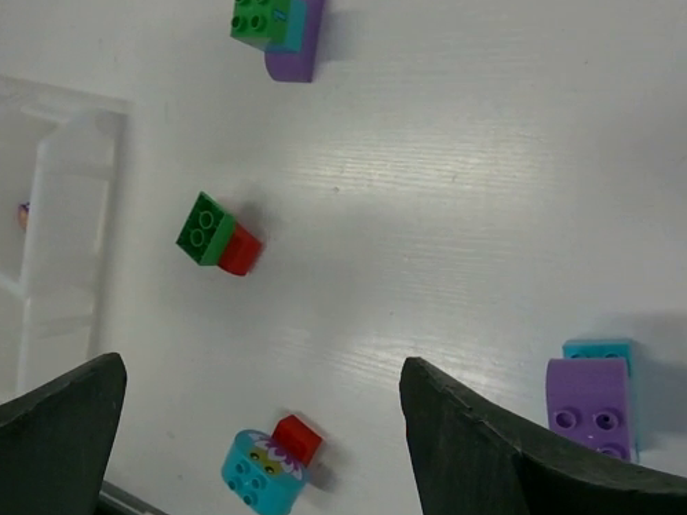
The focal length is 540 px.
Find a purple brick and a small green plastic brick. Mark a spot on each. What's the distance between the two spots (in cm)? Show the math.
Purple brick: pixel (588, 390), depth ≈ 24.0 cm
Small green plastic brick: pixel (208, 229), depth ≈ 40.8 cm
Gap in the image plane ≈ 21.4 cm
Depth gap = 40.8 - 24.0 = 16.8 cm
Straight-line distance = √(gap in the image plane² + depth gap²) = √(21.4² + 16.8²) = 27.2 cm
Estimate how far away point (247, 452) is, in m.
0.392
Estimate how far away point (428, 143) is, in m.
0.343
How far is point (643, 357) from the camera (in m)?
0.287
